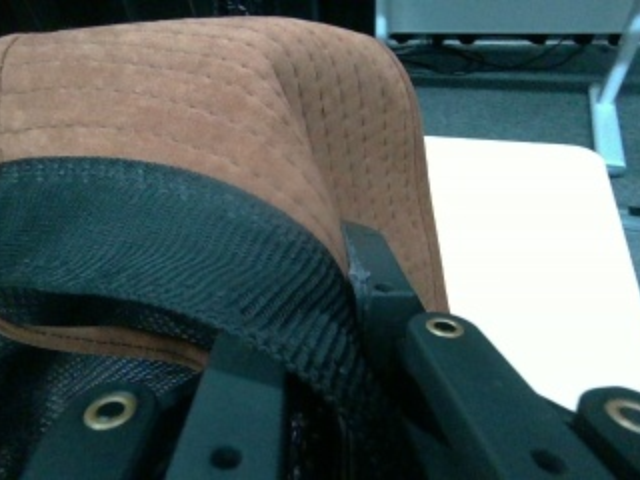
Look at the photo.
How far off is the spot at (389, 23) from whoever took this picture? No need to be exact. about 1578 mm
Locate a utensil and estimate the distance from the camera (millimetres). no utensil visible
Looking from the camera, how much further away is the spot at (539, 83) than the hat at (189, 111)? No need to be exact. about 1588 mm
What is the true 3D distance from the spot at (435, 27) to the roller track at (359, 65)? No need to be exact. roller track not found
